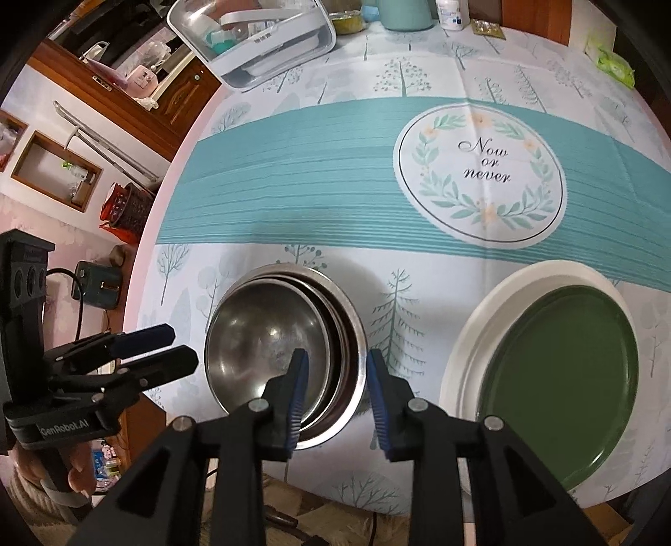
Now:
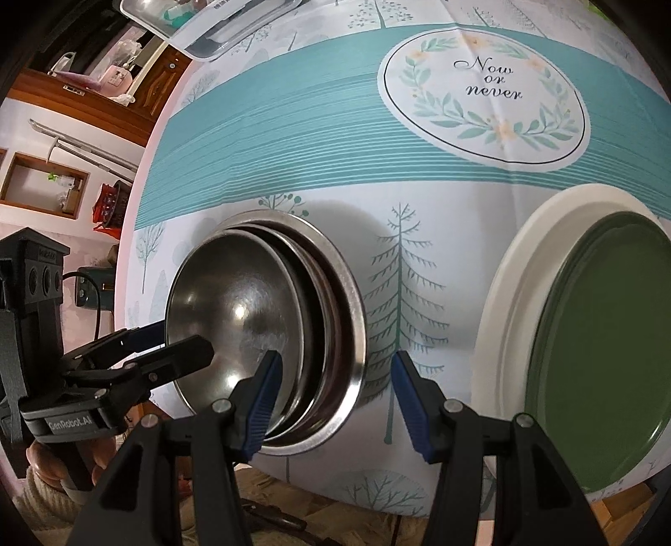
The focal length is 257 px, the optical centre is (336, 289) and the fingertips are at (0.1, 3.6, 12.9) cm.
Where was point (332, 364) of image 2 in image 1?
[342, 384]
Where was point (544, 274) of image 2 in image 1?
[501, 329]
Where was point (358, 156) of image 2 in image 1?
[370, 224]
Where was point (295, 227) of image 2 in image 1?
[320, 282]
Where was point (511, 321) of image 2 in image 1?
[471, 362]
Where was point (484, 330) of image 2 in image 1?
[450, 368]
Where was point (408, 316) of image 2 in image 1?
[395, 354]
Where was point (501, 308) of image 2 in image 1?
[464, 352]
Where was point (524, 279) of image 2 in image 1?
[484, 332]
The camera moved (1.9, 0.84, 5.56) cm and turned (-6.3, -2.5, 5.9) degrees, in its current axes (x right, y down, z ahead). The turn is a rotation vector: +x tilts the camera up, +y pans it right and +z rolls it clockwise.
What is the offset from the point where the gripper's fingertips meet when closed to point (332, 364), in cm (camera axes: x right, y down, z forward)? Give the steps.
Same point in image 1: (342, 384)
Lens distortion: small
With the camera's turn undone = (342, 384) rotated by (6.3, 2.5, -5.9) degrees = (361, 352)
Parallax in x = 361 - 332 = 29 px
Pixels from centre = 361 - 336 = 25 px
Depth = (focal length * move right - pixels from centre * move ahead) / parallax = (257 * 1.9 - 25 * 5.56) / 29 = (488.3 - 139) / 29 = 349.3 / 29 = 12.0 cm
Right of the camera = (x - centre x) * depth / focal length = (332 - 336) * 12.0 / 257 = -0.2 cm
Down from the camera = (y - centre y) * depth / focal length = (364 - 289) * 12.0 / 257 = 3.5 cm
From the fingertips = (right, down, depth) - fingertips = (-0.2, 3.5, 12.0) - (0.1, 3.6, 12.9) = (-0.3, -0.1, -0.9) cm
Would closing now pinch that exact spot? yes
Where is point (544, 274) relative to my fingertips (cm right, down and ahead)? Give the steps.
Same point in image 1: (501, 329)
Lens distortion: too large to triangulate
Depth by eye: about 12.1 cm
Right of the camera: about 12.9 cm
Down from the camera: about -1.0 cm
From the fingertips = (right, down, depth) - fingertips = (12.9, -1.0, 12.1) - (0.1, 3.6, 12.9) = (12.8, -4.6, -0.8) cm
Would closing now pinch that exact spot? no
